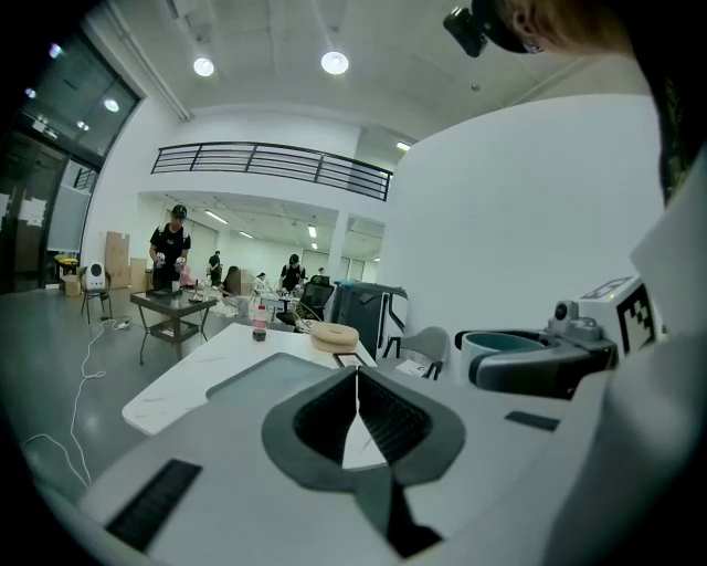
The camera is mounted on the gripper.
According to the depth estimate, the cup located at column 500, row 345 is 0.5 ft from the camera.
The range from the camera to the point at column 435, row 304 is 4.9 ft.
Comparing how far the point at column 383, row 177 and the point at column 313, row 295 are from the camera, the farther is the point at column 383, row 177.
